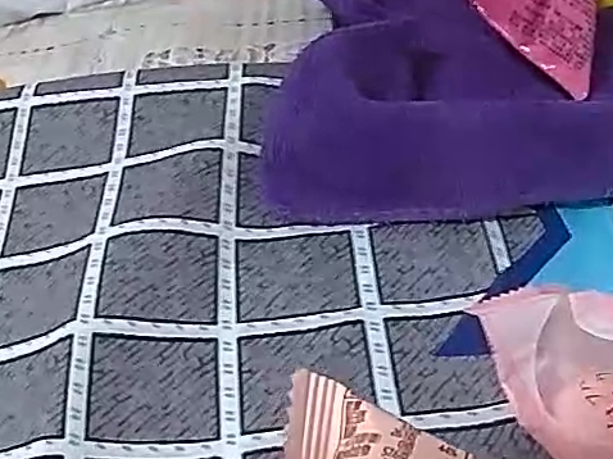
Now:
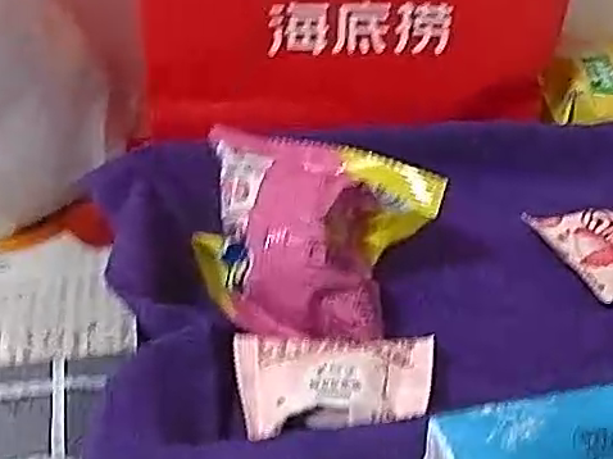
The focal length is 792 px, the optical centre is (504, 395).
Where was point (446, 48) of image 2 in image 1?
out of view
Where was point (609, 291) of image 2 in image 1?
out of view
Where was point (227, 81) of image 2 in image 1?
out of view
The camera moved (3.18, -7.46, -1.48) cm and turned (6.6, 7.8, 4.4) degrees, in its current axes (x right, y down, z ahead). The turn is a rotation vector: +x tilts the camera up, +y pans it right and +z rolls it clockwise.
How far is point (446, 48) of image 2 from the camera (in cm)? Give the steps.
Same point in image 1: out of view, so can't triangulate
Estimated depth ≈ 39.2 cm
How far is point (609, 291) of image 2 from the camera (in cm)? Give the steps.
Same point in image 1: out of view, so can't triangulate
Estimated depth ≈ 37.0 cm
